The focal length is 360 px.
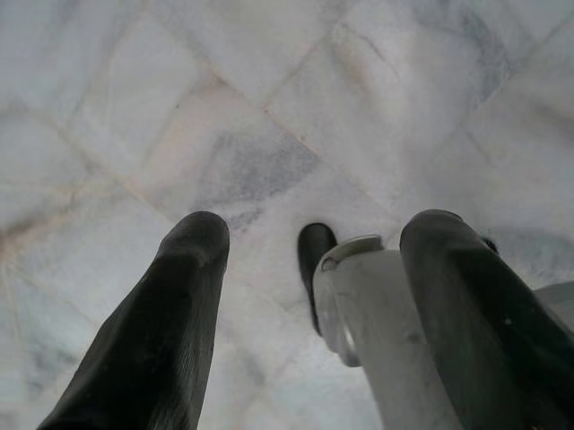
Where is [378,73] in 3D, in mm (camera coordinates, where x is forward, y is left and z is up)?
(587, -147, 235)

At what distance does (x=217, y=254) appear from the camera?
0.088 meters

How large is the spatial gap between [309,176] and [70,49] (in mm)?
447

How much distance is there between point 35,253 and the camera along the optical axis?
1.982 ft

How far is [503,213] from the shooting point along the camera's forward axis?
23.36 inches

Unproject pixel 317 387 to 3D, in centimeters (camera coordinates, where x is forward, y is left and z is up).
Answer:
(60.3, -4.8, -28.5)

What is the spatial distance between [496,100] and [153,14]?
1.898 feet

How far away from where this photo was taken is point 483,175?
0.592 meters

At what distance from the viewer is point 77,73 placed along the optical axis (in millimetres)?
591

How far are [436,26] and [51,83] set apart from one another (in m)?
0.641

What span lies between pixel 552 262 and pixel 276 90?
1.762 ft

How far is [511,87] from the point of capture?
587 mm

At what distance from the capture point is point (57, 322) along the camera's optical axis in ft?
1.995

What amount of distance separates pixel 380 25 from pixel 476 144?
0.251 metres

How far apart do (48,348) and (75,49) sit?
0.506 meters

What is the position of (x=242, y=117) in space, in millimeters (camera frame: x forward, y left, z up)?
(590, 74, 163)

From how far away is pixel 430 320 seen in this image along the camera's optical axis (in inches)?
3.46

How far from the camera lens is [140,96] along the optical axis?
0.591m
